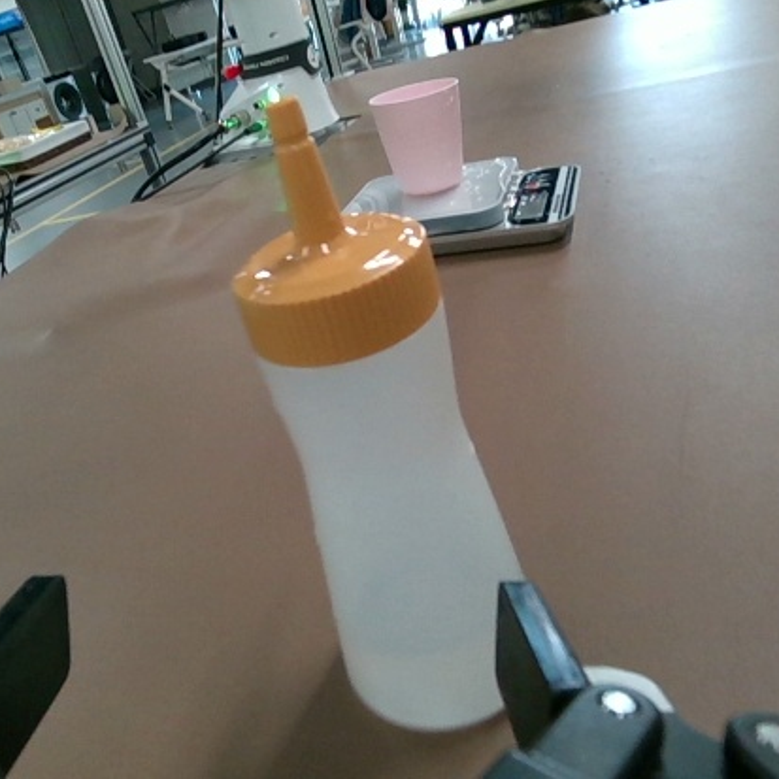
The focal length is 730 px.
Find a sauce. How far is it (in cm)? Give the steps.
Pixel: (370, 497)
Endpoints: (289, 437), (454, 390)
Size in pixels = √((454 − 289)² + (437 − 390)²) = 172 px
Real size ≈ 4.7 cm
Distance = focal length × real size / size in pixels = 730 × 4.7 / 172 = 19.9 cm
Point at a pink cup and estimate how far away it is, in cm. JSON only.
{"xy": [415, 134], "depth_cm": 59.0}
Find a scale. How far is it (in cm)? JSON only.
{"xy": [493, 206], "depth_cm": 56.3}
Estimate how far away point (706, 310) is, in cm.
41.8
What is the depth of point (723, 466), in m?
0.30
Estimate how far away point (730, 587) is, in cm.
25.3
